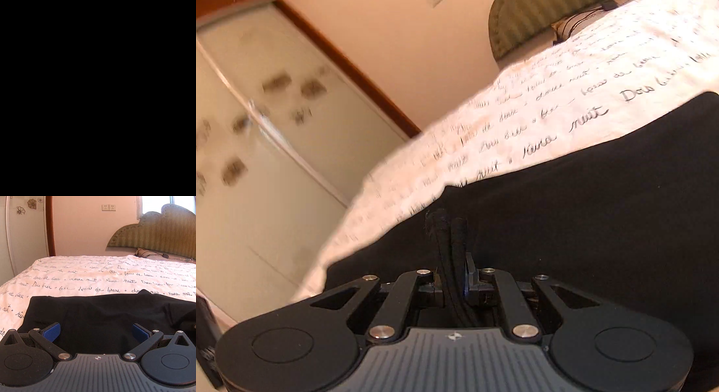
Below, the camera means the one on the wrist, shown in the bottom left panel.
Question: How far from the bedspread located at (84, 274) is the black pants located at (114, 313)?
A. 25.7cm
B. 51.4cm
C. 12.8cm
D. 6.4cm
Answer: A

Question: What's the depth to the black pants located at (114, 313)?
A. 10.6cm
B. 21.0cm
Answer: B

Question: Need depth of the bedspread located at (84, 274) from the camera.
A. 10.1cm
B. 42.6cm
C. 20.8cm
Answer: B

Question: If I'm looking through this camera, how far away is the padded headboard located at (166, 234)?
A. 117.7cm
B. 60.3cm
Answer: A

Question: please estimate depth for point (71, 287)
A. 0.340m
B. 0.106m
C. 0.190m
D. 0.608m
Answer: A

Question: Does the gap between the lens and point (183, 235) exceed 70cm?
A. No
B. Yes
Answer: B

